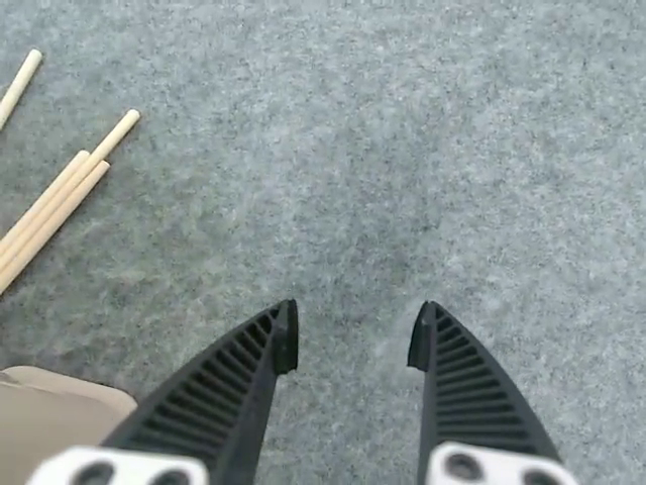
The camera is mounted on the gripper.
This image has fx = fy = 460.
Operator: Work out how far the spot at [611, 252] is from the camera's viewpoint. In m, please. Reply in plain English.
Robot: From where the picture was taken, the spot at [611, 252] is about 0.21 metres away.
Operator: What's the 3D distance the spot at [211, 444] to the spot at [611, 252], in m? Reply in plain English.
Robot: The Euclidean distance from the spot at [211, 444] to the spot at [611, 252] measures 0.20 metres.
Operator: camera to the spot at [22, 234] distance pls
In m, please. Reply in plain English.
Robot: Looking through the camera, the spot at [22, 234] is about 0.21 metres away.
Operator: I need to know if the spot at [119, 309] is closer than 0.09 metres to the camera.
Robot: No.
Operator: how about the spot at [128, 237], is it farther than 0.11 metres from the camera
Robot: Yes.
